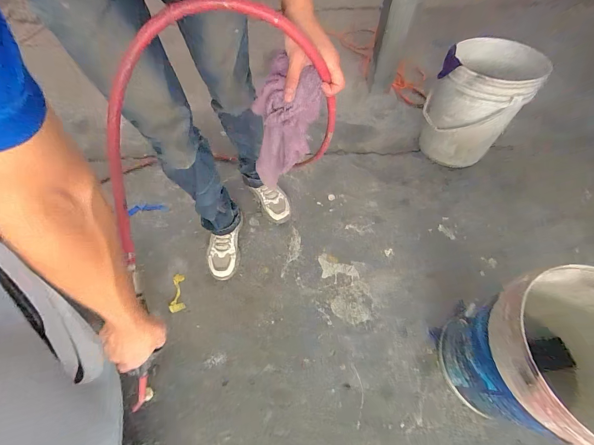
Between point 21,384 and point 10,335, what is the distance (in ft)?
0.233

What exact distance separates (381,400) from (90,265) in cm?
74.3

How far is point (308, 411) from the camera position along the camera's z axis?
27.25 inches

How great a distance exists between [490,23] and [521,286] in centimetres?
127.7

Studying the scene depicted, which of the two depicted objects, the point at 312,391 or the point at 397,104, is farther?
the point at 397,104

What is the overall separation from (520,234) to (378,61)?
85.5cm

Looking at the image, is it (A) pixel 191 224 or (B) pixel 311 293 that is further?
(A) pixel 191 224

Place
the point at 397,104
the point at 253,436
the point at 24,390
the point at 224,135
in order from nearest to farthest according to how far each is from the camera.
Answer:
1. the point at 24,390
2. the point at 253,436
3. the point at 224,135
4. the point at 397,104

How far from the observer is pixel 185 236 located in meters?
0.953

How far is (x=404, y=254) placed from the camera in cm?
91.7

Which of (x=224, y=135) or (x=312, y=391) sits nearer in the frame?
(x=312, y=391)

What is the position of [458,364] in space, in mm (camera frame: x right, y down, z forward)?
(389, 342, 643)

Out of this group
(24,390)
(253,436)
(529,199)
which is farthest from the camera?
(529,199)

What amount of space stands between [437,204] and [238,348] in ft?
2.956

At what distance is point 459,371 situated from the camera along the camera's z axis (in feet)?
2.109

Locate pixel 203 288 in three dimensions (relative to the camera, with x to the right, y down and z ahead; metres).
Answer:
(-0.301, 0.213, 0.858)

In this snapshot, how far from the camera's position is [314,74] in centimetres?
38.1

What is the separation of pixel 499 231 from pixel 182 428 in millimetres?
1229

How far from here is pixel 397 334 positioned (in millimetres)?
784

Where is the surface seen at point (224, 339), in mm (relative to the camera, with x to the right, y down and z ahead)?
(-213, 344, 782)

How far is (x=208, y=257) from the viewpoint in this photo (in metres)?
0.860

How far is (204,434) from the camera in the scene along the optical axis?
684 millimetres

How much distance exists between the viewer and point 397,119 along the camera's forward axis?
1.275 m
